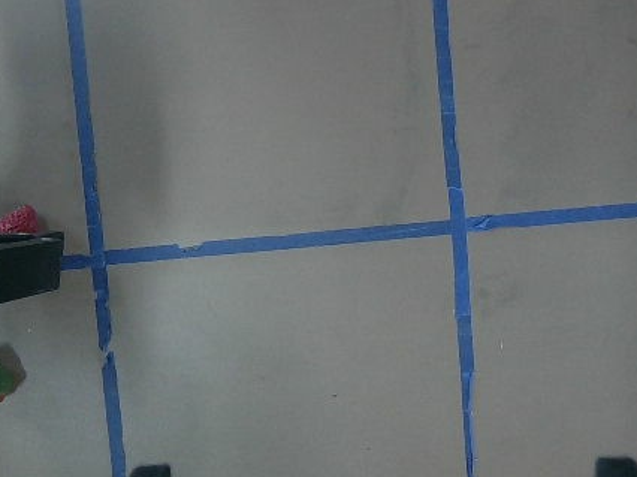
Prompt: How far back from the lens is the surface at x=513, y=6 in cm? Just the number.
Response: 45.9

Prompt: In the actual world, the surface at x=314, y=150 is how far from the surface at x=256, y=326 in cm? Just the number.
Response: 12.6

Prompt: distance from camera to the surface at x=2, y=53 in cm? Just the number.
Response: 45.5

